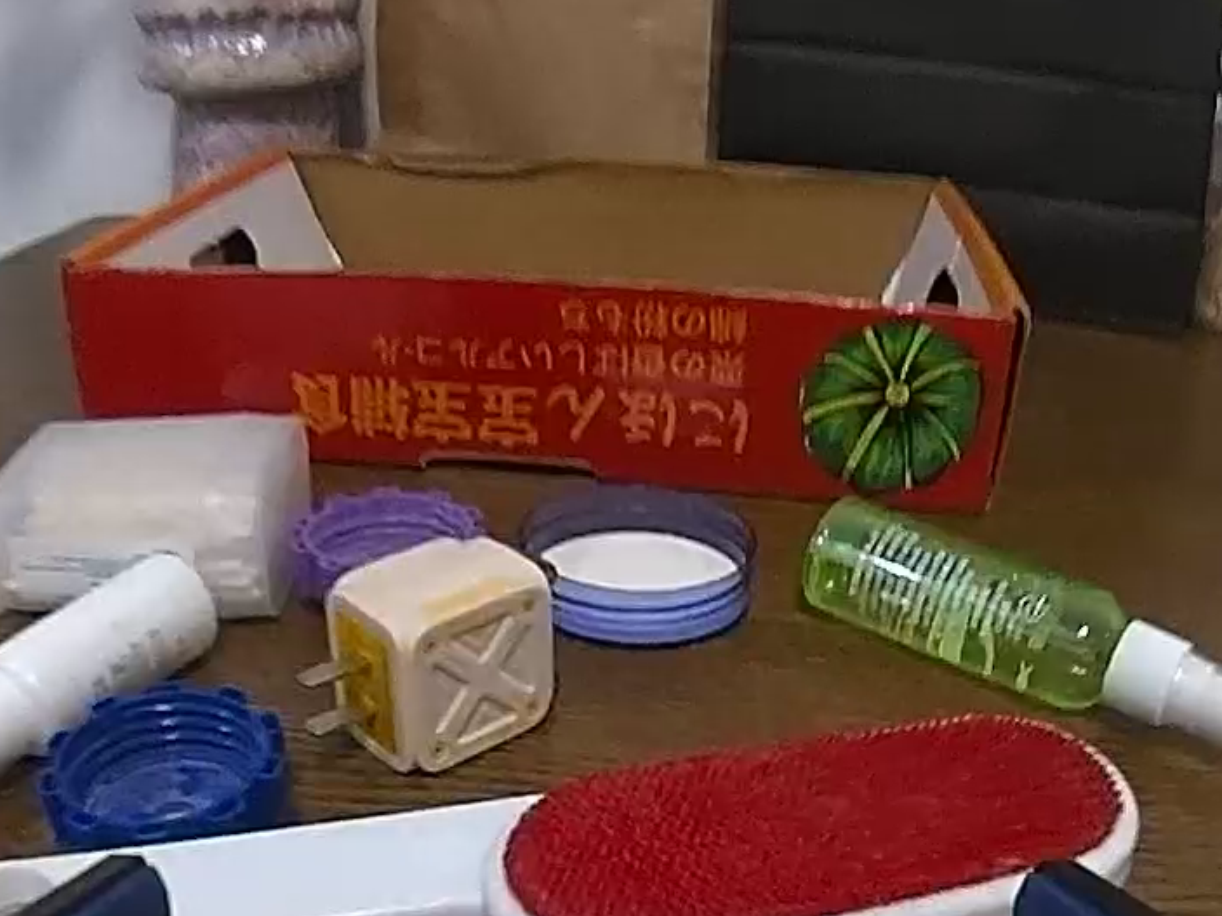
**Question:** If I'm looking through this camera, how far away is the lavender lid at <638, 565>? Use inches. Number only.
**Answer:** 14.6

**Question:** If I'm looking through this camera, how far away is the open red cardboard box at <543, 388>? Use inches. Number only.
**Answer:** 16.3

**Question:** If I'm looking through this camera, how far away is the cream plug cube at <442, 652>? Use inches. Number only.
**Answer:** 10.9

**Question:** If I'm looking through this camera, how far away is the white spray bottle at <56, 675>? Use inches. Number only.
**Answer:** 11.0

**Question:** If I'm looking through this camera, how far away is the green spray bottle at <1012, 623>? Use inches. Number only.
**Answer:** 12.2

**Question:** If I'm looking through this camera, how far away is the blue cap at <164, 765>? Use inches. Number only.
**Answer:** 10.3

